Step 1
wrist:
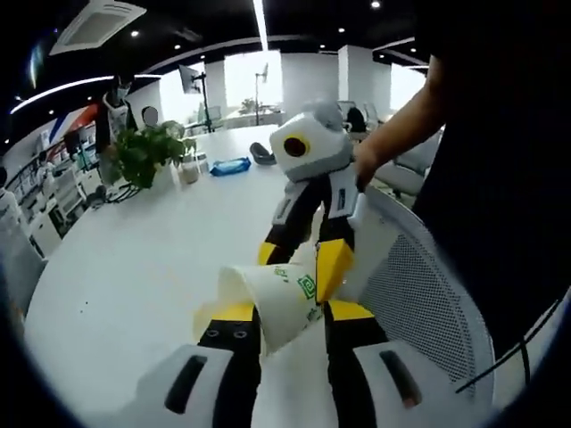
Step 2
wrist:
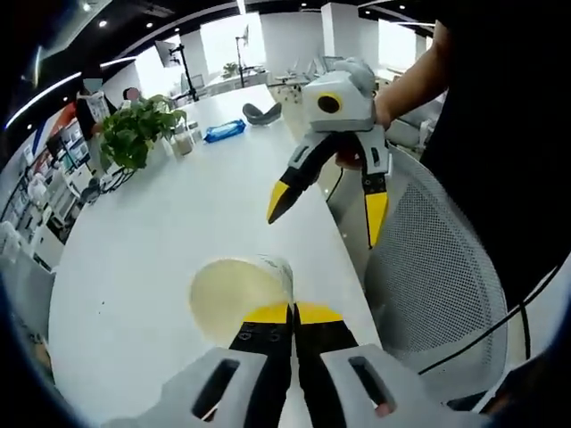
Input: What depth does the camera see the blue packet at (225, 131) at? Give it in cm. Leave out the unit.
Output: 69.0
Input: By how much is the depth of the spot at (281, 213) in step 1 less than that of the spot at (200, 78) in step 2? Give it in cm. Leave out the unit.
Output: 316.0
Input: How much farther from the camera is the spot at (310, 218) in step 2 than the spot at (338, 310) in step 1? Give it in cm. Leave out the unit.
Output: 29.7
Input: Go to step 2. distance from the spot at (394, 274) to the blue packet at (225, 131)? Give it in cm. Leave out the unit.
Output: 75.2
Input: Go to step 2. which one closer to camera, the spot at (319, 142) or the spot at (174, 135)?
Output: spot at (319, 142)
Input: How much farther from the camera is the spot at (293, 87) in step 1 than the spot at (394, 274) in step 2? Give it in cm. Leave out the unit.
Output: 422.8
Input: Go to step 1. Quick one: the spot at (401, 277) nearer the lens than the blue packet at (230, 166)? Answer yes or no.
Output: Yes.
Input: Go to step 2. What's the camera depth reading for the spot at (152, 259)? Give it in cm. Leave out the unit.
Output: 34.5
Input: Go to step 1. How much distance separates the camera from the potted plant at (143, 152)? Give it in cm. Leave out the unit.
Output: 50.2
